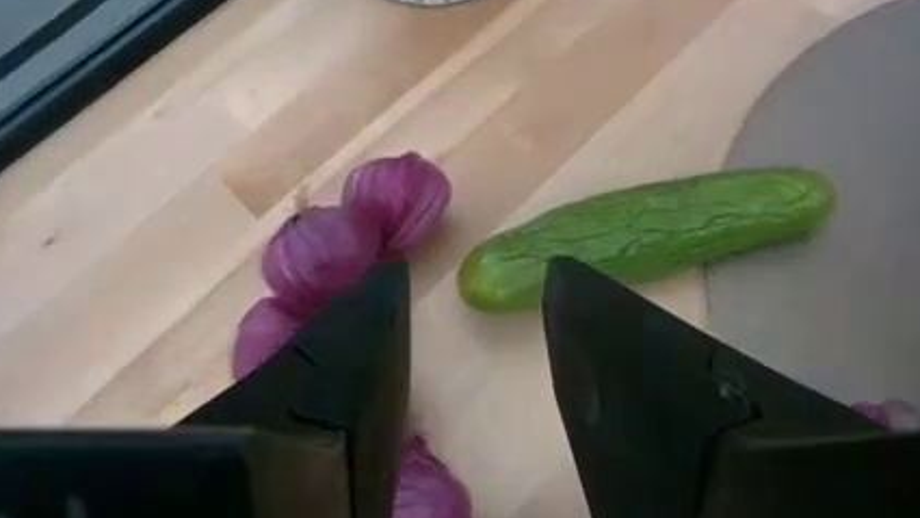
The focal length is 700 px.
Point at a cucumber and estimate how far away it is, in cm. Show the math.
Pixel: (650, 230)
Edge pixels: (460, 274), (832, 191)
Size in pixels = sqrt((832 - 460)^2 + (274 - 191)^2) = 381 px
Real size: about 16.7 cm
Distance from the camera = focal length * real size / size in pixels = 700 * 16.7 / 381 = 30.7 cm
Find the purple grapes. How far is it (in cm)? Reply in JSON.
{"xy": [360, 219], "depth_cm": 31.5}
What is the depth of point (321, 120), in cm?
40.7
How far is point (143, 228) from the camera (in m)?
0.386
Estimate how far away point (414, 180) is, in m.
0.327
